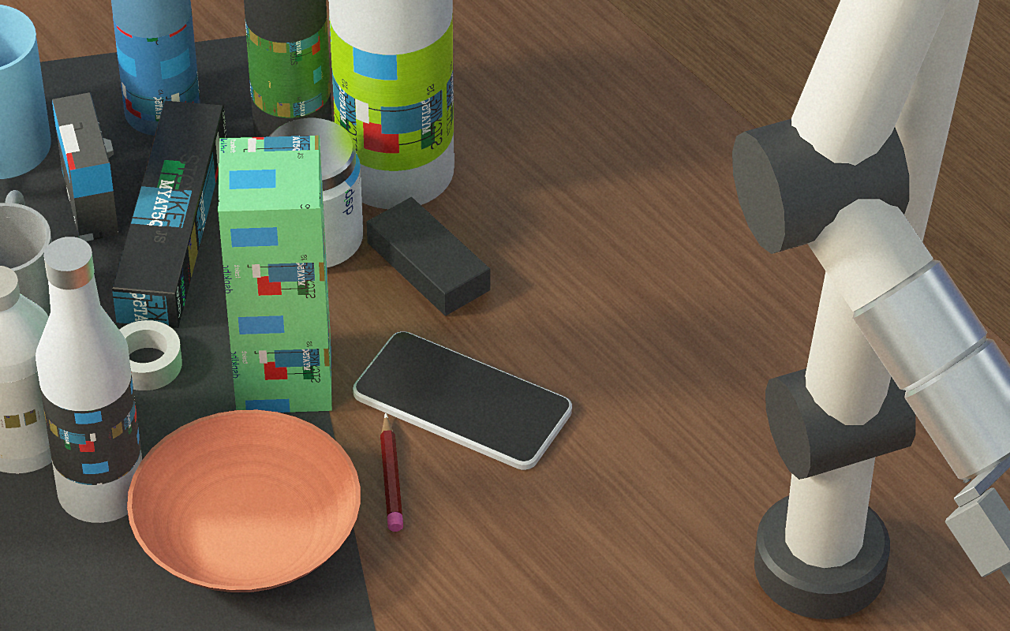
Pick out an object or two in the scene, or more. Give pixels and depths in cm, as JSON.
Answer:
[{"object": "pencil", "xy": [390, 477], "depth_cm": 210.0}]

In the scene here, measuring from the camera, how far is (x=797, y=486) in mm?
1979

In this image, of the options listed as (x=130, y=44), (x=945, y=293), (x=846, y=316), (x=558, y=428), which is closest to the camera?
(x=945, y=293)

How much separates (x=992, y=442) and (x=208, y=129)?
2.796ft

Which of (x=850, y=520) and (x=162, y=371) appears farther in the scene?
(x=162, y=371)

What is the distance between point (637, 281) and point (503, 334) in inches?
4.38

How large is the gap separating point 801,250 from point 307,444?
0.412 metres

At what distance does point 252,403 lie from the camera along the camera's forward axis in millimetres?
2142

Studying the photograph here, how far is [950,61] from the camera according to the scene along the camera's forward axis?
65.00 inches

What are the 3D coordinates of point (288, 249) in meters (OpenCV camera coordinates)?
(-0.143, -0.043, 2.031)

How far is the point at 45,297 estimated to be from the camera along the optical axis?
2170 mm

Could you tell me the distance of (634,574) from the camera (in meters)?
2.057

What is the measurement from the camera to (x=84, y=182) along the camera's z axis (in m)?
2.220

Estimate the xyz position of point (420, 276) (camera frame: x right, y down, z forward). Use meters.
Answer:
(-0.060, -0.028, 2.216)

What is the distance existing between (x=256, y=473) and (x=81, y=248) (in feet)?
0.803

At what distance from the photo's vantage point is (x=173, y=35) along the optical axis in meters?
2.272

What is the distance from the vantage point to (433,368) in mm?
2170

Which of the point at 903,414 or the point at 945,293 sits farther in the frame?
the point at 903,414
